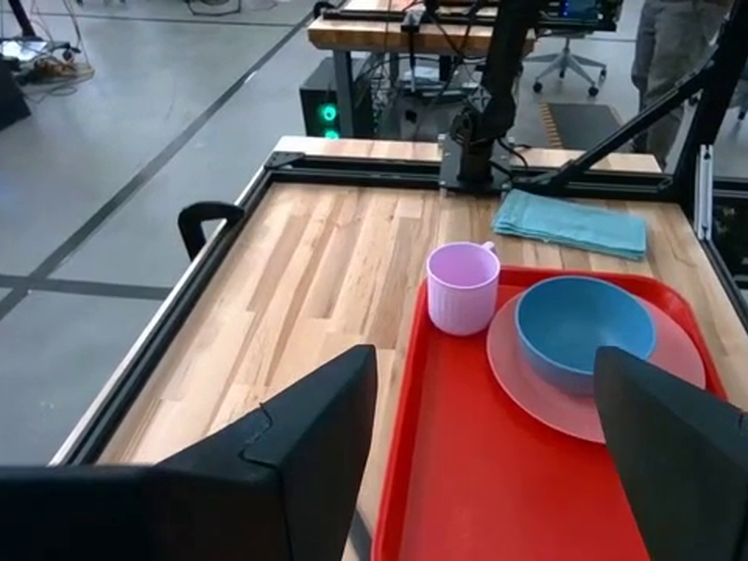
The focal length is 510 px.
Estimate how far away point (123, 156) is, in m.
2.644
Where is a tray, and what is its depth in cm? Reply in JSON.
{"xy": [501, 491], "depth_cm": 49.0}
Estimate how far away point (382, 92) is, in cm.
260.2
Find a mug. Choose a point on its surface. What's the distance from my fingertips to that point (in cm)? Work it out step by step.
Where the fingertips would meet: pixel (494, 372), depth ≈ 11.0 cm
Mug: pixel (463, 262), depth ≈ 64.4 cm
Forward = object depth - fingertip depth = 64.4 - 11.0 = 53.4 cm
Right of the fingertips ≈ 1.0 cm
Down from the fingertips ≈ -4.7 cm
Straight-line distance = √(forward² + right² + down²) = √(53.4² + 1.0² + (-4.7)²) = 53.6 cm
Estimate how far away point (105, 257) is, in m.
2.043
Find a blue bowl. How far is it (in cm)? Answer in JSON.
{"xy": [580, 317], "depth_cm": 63.4}
